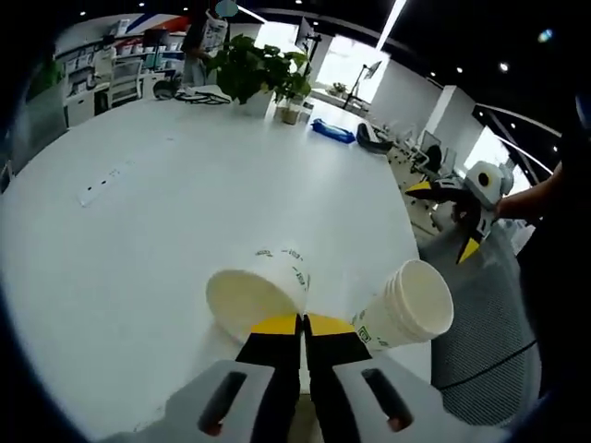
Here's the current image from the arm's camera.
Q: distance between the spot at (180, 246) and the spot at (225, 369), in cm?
19.1

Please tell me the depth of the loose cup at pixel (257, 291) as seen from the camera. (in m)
0.107

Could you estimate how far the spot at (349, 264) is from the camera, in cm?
26.6

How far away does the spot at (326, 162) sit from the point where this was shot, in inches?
19.3

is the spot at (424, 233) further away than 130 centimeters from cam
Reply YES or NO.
YES

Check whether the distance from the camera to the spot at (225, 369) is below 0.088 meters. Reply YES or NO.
YES

